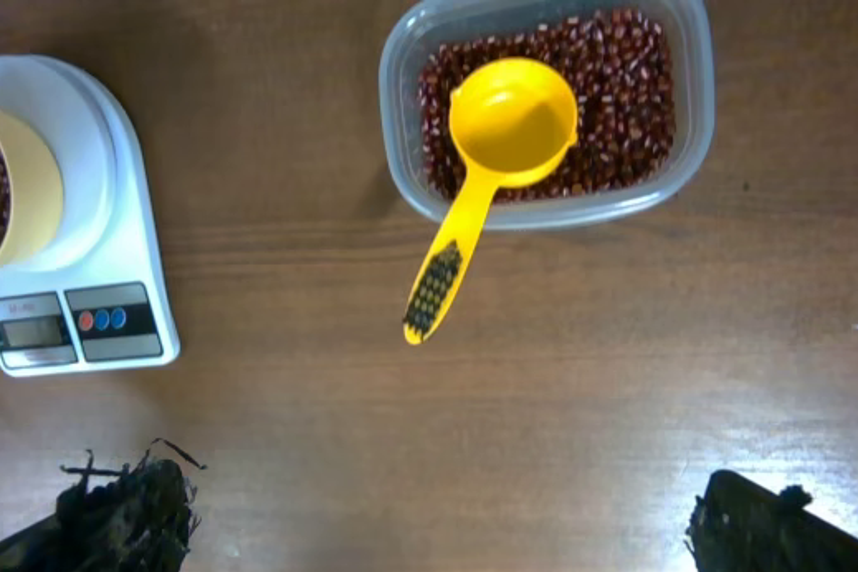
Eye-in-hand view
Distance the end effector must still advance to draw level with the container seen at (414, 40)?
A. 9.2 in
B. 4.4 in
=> A
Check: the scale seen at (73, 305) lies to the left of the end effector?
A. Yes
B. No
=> A
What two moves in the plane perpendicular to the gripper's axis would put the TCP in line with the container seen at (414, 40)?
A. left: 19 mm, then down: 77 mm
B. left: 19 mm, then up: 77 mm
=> B
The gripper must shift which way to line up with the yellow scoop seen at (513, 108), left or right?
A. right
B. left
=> A
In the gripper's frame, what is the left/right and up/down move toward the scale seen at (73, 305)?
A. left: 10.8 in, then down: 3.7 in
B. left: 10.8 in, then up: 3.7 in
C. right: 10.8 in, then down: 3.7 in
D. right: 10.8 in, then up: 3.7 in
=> A
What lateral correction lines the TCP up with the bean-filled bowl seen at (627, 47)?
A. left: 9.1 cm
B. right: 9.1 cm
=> B
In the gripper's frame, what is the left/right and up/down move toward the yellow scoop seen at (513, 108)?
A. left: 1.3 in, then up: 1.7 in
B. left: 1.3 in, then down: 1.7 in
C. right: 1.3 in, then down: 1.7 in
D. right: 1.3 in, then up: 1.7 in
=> D
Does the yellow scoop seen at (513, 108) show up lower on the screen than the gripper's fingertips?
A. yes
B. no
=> B
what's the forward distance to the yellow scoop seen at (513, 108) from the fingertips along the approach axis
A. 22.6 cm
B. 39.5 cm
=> A
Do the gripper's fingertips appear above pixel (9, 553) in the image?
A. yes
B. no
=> A
